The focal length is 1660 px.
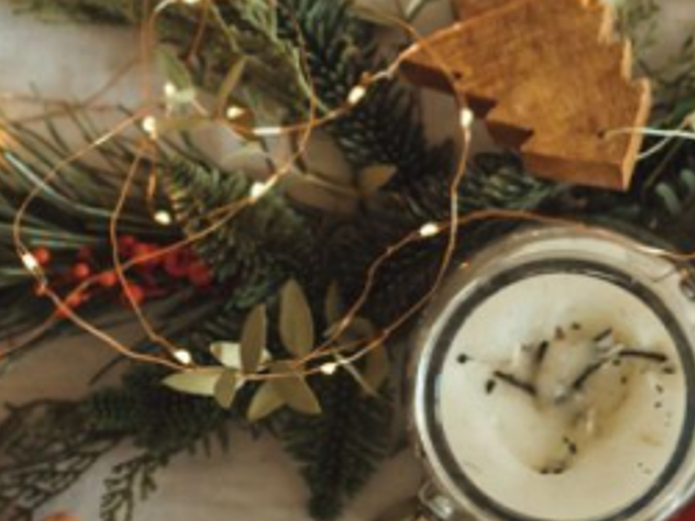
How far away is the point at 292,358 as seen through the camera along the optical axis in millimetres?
761

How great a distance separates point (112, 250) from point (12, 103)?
0.35 feet

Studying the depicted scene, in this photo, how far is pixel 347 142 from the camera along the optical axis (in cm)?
80

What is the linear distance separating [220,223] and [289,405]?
9cm

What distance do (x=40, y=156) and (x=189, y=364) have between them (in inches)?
5.8

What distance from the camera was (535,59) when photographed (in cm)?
75

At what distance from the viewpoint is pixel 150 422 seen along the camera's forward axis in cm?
80

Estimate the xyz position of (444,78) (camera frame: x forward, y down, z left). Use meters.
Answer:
(0.78, -0.08, -0.05)

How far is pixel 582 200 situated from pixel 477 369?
140mm

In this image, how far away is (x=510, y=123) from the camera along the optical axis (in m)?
0.75

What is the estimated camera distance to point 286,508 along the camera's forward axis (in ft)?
2.76

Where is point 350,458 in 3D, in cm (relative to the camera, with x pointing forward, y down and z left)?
(80, 10, 0)

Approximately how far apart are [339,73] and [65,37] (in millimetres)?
151

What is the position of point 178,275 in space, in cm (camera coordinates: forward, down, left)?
(80, 1, 8)

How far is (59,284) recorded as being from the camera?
2.67 feet

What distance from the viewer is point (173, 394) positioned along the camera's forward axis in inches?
31.4

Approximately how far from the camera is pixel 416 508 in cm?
76

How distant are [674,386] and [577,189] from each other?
150 millimetres
